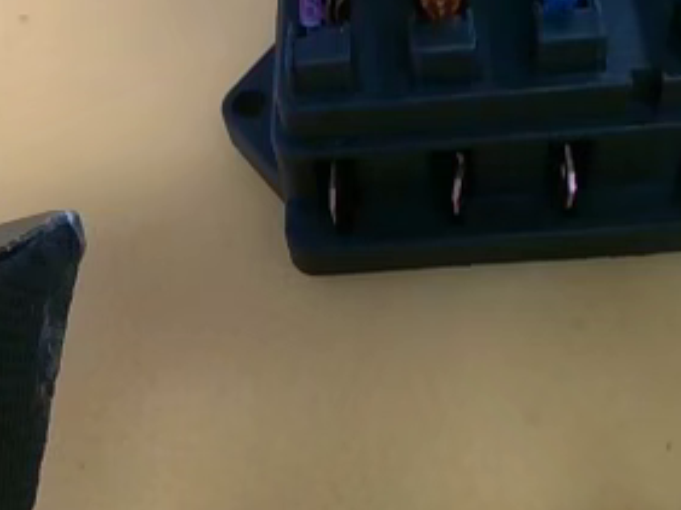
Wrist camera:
[INFO] point (32, 88) → point (474, 235) length (centimeters): 8.0
[INFO] measured depth of point (554, 332) (centimeters): 12.4
[INFO] distance camera to point (474, 373) (centimeters): 12.3
[INFO] measured depth of point (474, 235) (centimeters): 12.4
[INFO] distance from camera to point (653, 143) (centimeters): 11.8
[INFO] point (527, 22) camera range (centimeters): 11.5
[INFO] measured distance point (527, 22) to point (602, 39) (centimeters): 1.0
[INFO] farther item, point (32, 88) vs point (602, 39): point (32, 88)
